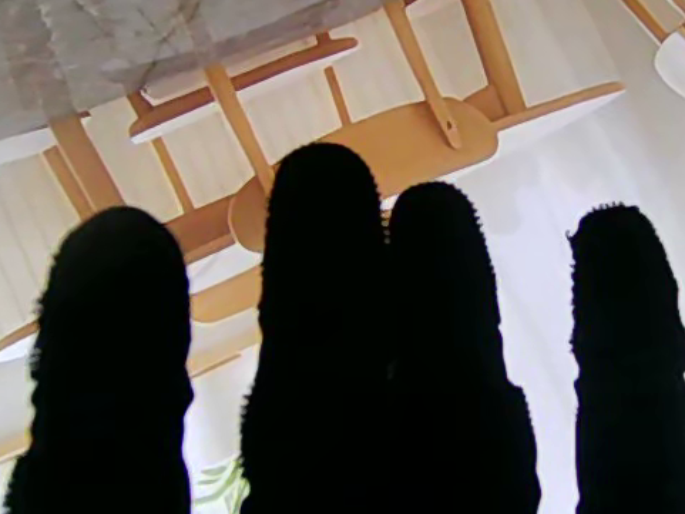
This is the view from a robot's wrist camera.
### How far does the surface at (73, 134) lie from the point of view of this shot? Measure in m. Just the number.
0.523

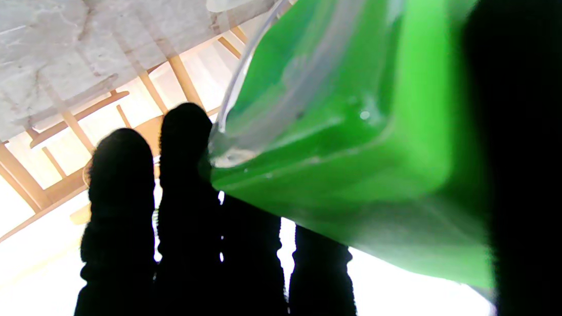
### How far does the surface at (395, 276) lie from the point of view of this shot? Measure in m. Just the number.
0.471

